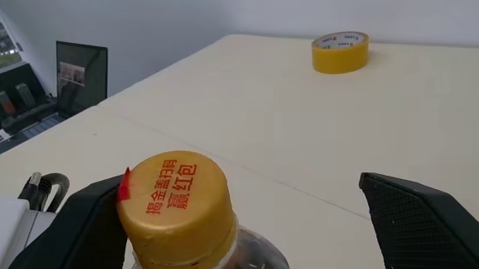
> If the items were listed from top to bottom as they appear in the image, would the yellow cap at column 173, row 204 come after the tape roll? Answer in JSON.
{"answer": "yes"}
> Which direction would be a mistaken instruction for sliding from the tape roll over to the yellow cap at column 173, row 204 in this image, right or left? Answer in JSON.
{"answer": "right"}
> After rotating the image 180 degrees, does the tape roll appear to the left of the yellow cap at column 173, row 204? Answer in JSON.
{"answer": "yes"}
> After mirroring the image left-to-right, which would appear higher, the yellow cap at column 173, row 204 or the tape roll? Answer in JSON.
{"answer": "the tape roll"}
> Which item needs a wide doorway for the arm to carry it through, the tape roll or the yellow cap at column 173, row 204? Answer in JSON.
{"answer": "the tape roll"}
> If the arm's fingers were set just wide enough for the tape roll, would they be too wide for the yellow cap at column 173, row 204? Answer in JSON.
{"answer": "yes"}
